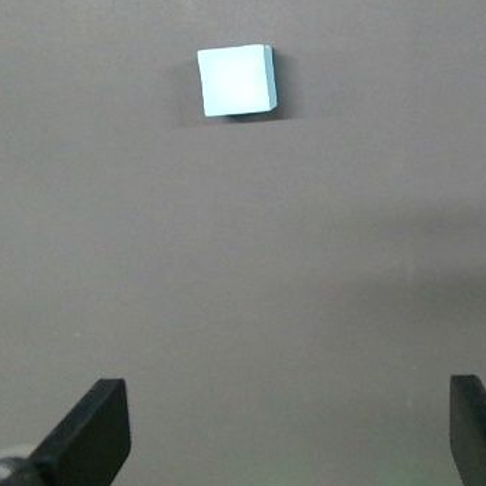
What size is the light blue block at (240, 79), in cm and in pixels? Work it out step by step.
Real size ≈ 6.3 cm
Endpoints: (203, 84), (272, 76)
Apparent size = √((272 - 203)² + (84 - 76)²) = 69 px
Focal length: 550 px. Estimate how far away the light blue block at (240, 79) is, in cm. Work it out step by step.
Depth = focal length · real size / apparent size = 550 · 6.3 / 69 = 50.2 cm
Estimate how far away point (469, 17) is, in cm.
53.7
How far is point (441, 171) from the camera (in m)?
0.57
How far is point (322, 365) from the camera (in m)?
0.63
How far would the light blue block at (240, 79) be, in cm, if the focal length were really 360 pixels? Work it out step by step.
Depth = focal length · real size / apparent size = 360 · 6.3 / 69 = 32.9 cm
